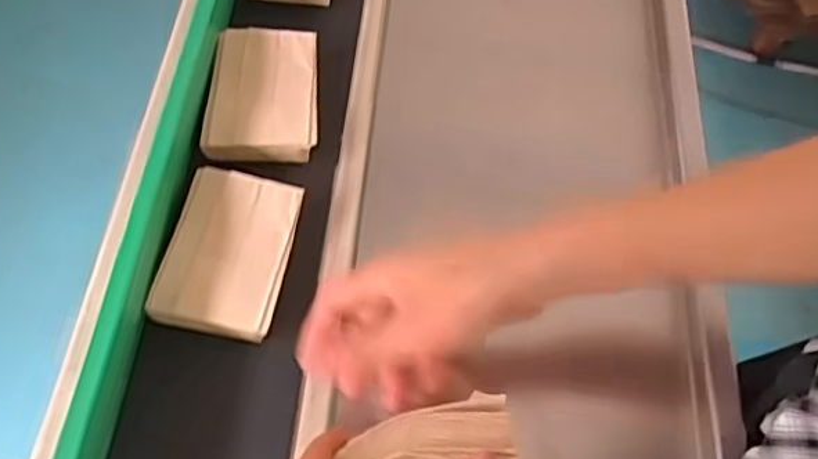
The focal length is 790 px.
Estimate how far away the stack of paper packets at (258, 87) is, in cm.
57.9
